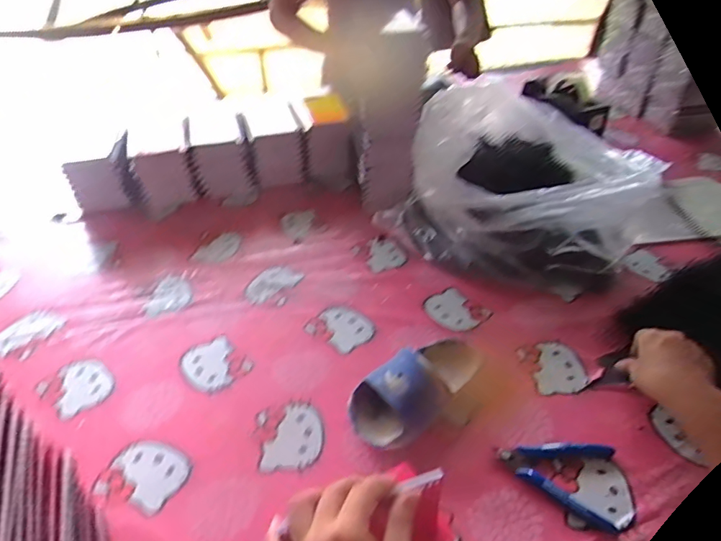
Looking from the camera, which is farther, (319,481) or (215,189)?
(215,189)

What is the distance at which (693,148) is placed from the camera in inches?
41.25

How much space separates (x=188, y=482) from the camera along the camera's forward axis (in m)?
0.503

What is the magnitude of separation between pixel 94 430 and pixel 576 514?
0.494 meters

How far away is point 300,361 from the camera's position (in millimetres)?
627

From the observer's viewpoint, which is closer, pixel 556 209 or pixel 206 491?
pixel 206 491

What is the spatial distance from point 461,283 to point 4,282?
2.185 feet

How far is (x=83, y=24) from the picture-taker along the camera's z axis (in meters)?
1.719

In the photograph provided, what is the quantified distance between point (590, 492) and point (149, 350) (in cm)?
51.9

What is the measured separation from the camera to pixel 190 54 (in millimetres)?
1774

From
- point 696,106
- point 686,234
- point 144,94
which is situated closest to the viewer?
point 686,234

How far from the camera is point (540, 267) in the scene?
2.309 feet

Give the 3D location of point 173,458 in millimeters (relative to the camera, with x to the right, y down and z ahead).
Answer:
(-193, 194, 522)

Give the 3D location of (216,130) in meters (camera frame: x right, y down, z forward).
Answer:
(-0.557, -0.540, 1.959)

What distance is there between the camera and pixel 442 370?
56.0cm

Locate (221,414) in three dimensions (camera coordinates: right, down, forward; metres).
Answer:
(-0.156, 0.161, 0.567)

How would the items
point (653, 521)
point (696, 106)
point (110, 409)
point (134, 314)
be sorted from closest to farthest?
point (653, 521)
point (110, 409)
point (134, 314)
point (696, 106)

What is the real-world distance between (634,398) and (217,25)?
5.765ft

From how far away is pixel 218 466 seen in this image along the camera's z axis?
51.5 cm

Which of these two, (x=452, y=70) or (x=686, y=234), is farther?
(x=452, y=70)

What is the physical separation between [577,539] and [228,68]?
1.780 m

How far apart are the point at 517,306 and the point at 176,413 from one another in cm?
44.6

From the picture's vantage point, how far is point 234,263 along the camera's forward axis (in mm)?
777
